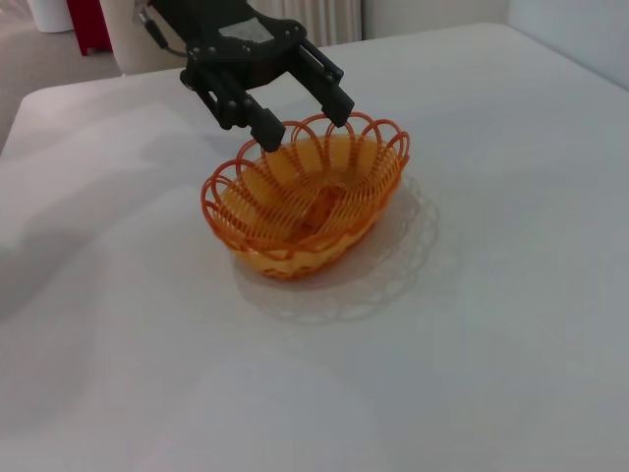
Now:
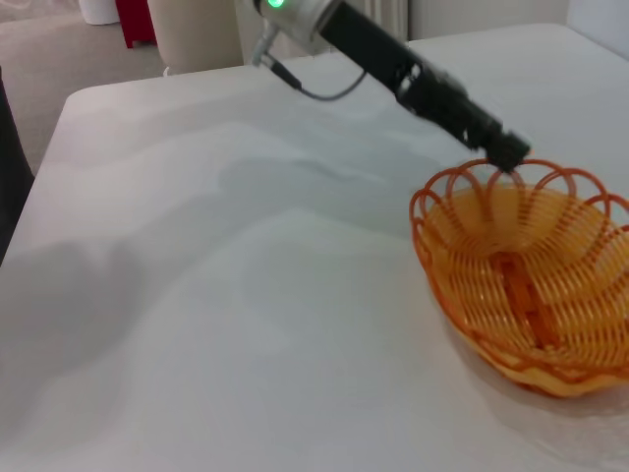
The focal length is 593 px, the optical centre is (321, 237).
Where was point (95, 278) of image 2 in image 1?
[51, 268]
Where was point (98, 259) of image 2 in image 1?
[54, 249]
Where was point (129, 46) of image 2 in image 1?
[84, 54]
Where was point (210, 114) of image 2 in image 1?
[165, 111]
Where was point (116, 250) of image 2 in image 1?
[71, 240]
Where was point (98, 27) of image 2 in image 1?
[52, 35]
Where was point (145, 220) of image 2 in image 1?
[101, 212]
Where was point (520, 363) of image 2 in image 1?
moved
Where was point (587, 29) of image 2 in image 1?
[525, 28]
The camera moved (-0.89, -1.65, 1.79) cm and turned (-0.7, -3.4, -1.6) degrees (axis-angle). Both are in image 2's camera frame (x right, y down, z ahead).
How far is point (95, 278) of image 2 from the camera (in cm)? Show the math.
Same point in image 1: (51, 268)
Lens distortion: small
With the camera's turn undone = (51, 268) rotated by (0.7, 3.4, 1.6) degrees = (92, 253)
Parallax in y = 253 - 278 = -25 px
Pixels from centre = 253 - 237 = 16 px
Depth = (focal length * move down - pixels from centre * move ahead) / parallax = (593 * (-1.65) - 16 * 1.79) / (-25) = (-978.45 - 28.64) / (-25) = -1007.09 / (-25) = 40.3 cm
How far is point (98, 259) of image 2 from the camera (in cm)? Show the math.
Same point in image 1: (54, 249)
Lens distortion: small
With the camera's turn undone = (54, 249) rotated by (0.7, 3.4, 1.6) degrees = (95, 235)
Parallax in y = 235 - 259 = -24 px
Pixels from centre = 235 - 237 = -2 px
Depth = (focal length * move down - pixels from centre * move ahead) / parallax = (593 * (-1.65) - (-2) * 1.79) / (-24) = (-978.45 - (-3.58)) / (-24) = -974.87 / (-24) = 40.6 cm
